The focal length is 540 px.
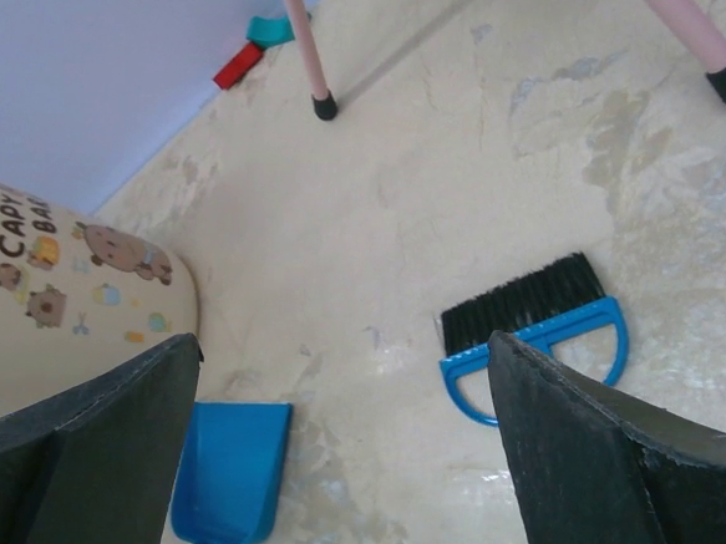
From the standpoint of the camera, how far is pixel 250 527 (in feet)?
1.320

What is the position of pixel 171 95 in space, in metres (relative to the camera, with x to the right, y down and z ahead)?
(-0.240, -0.220, 0.667)

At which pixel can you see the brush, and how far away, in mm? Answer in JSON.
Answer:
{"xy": [541, 323], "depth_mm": 301}

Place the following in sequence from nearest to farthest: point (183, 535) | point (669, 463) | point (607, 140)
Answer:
point (669, 463)
point (607, 140)
point (183, 535)

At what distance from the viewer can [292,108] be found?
0.529 m

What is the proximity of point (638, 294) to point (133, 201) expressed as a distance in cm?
64.1

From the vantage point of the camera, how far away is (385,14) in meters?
0.473

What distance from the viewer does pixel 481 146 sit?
36.9 centimetres

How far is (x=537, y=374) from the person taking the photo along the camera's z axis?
0.379 feet

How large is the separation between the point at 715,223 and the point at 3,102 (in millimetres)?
744

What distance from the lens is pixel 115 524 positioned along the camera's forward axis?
9.4 centimetres

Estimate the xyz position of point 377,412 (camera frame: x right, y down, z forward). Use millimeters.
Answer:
(10, 95, 364)

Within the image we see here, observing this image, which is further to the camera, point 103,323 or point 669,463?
point 103,323

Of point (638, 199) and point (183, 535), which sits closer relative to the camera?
point (638, 199)

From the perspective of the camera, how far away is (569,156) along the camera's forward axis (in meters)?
0.325

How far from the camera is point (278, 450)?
404mm

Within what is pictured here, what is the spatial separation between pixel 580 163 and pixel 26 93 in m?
0.643

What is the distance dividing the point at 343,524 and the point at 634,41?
34.9 centimetres
